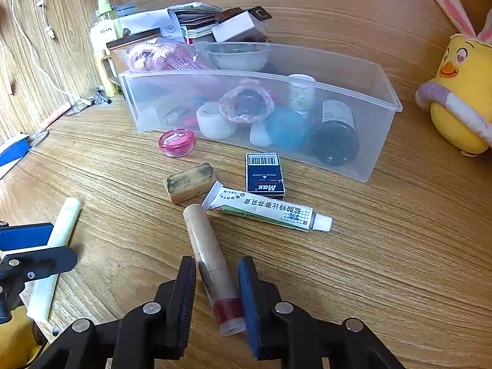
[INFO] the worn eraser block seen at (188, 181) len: 4 centimeters
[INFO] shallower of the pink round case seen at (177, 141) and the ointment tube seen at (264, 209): the ointment tube
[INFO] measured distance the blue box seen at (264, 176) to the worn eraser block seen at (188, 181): 6 centimeters
